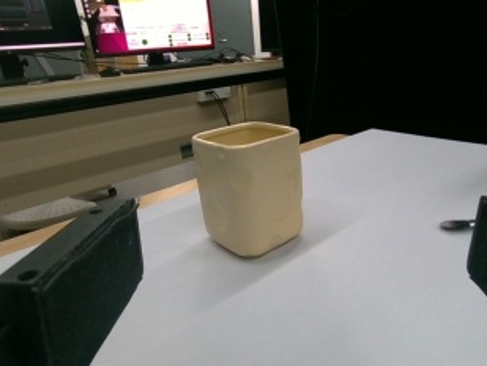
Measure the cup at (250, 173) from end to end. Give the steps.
Physical size ≈ 13.5 cm
Opposite edges: (243, 124), (262, 254)
Apparent size = sqrt((262 - 243)^2 + (254 - 124)^2) = 131 px
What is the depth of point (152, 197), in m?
0.519
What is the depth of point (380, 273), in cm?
28.4
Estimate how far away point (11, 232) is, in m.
1.714
